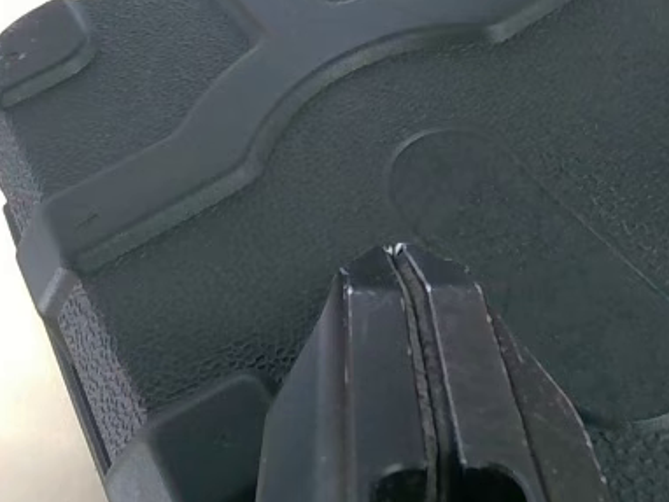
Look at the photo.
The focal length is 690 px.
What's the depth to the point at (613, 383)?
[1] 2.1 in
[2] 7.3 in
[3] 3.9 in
3
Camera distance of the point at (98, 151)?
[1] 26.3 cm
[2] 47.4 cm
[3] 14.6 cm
3
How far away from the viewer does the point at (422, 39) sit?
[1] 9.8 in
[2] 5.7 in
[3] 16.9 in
2
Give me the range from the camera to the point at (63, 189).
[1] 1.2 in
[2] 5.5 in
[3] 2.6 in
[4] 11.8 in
2
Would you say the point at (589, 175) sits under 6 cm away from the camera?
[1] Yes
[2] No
2
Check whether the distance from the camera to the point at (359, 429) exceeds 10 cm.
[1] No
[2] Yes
1
